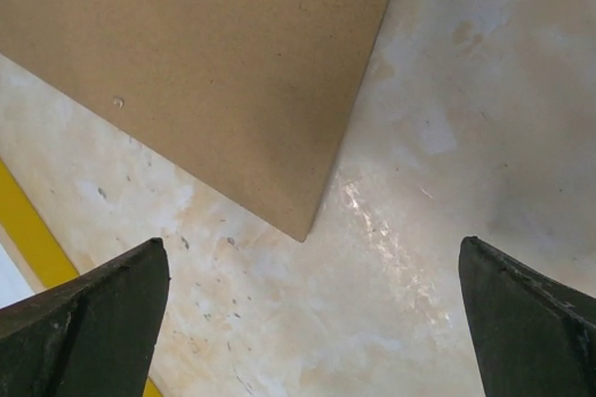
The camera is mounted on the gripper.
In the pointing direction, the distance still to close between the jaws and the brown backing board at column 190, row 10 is 0.086 m.
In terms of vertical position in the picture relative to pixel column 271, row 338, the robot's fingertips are further up.
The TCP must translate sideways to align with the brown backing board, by 0.047 m to the left.
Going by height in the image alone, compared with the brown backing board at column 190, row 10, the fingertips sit lower.
